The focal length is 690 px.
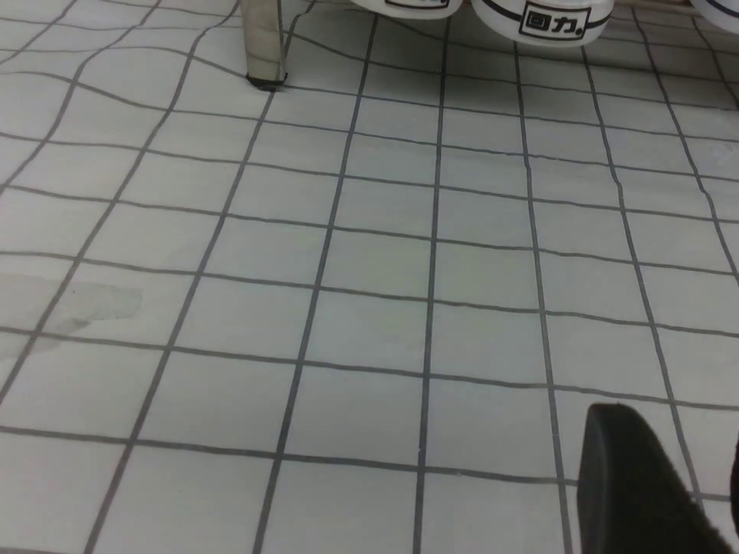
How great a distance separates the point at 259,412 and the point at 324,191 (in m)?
0.130

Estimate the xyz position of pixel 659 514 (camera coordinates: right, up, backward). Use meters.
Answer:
(0.035, -0.029, -0.081)

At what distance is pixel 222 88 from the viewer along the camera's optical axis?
39.7cm

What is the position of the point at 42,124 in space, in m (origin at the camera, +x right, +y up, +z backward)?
(-0.160, 0.075, -0.357)

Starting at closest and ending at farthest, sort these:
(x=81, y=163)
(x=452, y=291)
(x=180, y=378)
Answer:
1. (x=180, y=378)
2. (x=452, y=291)
3. (x=81, y=163)

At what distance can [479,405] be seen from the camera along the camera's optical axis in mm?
256

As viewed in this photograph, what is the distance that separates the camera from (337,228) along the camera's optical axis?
0.321 meters

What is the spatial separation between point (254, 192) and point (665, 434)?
0.208m

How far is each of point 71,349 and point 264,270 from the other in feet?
0.257

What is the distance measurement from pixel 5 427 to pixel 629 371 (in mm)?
226

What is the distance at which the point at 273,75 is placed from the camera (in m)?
0.399

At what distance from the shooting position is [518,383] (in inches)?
10.43

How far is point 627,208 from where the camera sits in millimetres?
353

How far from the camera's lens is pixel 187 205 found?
0.323 metres

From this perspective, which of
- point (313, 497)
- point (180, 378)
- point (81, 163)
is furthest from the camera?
point (81, 163)

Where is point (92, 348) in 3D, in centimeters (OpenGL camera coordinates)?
(-10.0, -2.6, -26.1)

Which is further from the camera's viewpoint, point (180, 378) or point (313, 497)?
point (180, 378)

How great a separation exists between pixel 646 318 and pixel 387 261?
11.6 cm

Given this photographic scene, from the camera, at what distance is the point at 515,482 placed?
0.769 ft

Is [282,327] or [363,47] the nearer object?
[282,327]

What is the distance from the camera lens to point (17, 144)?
0.343m

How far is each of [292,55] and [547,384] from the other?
270mm
